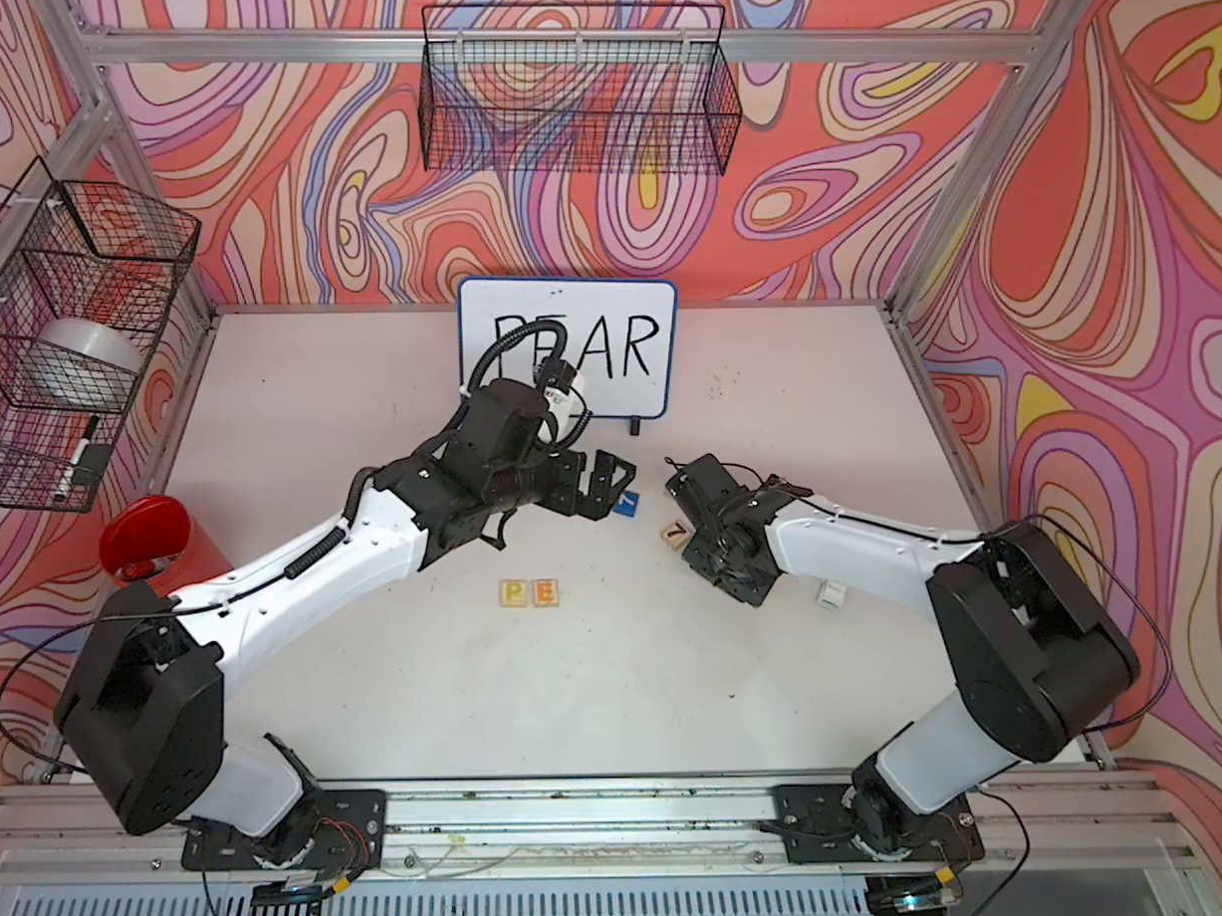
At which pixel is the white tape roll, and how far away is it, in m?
(78, 359), 0.706 m
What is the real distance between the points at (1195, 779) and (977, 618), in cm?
52.7
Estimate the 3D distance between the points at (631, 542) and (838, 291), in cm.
63.0
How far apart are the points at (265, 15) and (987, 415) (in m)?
1.114
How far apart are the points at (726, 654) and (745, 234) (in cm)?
64.3
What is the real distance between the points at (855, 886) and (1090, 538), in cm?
48.2
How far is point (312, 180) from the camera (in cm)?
108.3
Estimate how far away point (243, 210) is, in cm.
111.6
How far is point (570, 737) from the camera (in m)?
0.833
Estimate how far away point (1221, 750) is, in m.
0.698
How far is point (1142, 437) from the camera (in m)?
0.776
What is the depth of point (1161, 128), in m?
0.757
